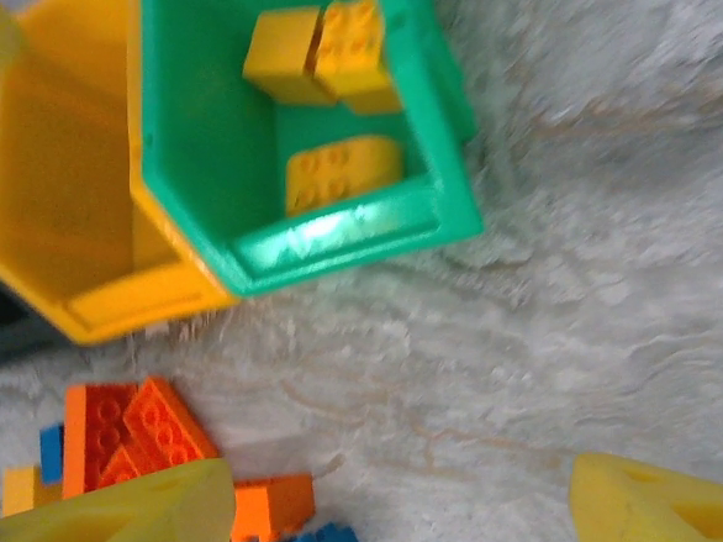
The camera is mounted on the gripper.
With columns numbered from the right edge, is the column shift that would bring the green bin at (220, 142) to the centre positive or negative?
Negative

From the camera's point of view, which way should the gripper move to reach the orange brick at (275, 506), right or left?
Left

